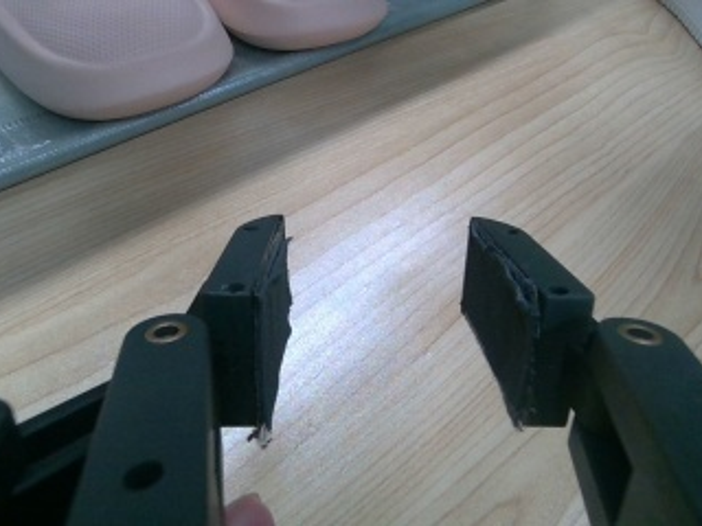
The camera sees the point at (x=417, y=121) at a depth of 0.240 m.
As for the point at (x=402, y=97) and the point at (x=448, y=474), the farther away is the point at (x=402, y=97).
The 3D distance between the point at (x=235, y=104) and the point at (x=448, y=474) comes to 0.181 m.
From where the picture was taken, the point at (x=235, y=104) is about 0.224 m away.
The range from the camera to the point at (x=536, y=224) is 0.217 m.
